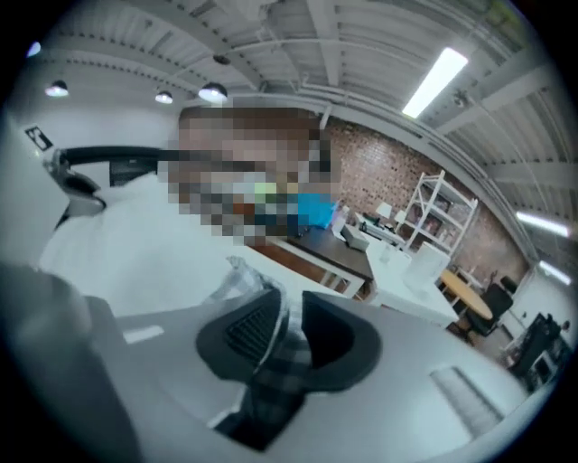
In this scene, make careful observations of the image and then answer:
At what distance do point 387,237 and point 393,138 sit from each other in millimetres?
1885

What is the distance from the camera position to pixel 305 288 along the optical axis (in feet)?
1.188

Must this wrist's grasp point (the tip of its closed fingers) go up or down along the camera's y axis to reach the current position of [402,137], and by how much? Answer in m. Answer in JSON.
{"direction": "up", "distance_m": 1.682}

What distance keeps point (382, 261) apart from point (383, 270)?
11.1cm

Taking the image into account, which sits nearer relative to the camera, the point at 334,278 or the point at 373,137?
the point at 334,278

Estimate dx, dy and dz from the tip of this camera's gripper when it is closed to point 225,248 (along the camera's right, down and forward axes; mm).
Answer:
(-200, 19, 299)

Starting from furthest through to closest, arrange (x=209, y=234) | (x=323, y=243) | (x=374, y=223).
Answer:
(x=374, y=223) > (x=323, y=243) > (x=209, y=234)

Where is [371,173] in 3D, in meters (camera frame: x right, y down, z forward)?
(1.523, -0.982, 2.257)

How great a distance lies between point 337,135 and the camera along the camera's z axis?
2.294 m

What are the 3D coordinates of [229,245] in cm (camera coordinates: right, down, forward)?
(-20.1, 6.6, 42.6)

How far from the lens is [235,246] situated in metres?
0.432

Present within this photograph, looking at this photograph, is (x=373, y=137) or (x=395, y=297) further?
(x=373, y=137)

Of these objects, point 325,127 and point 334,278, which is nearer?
point 334,278

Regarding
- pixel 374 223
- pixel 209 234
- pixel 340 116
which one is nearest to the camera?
pixel 209 234

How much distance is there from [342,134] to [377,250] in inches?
95.68

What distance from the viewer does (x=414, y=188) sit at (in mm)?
2019

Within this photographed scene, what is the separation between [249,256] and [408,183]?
2999 millimetres

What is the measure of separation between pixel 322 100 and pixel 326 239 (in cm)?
283.5

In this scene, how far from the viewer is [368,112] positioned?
6.355 ft

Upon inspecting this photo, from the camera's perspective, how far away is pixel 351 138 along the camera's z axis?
2221mm

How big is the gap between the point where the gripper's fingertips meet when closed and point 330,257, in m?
0.536

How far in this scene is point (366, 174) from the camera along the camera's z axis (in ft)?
7.551

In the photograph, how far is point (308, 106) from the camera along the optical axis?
2.273 metres

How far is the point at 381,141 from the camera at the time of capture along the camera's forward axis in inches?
80.21

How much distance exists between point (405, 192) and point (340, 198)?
127.0cm

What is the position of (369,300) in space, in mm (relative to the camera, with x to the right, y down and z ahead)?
(346, 330, 504)

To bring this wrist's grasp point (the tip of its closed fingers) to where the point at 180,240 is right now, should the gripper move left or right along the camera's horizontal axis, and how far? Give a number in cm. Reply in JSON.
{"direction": "left", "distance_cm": 33.3}
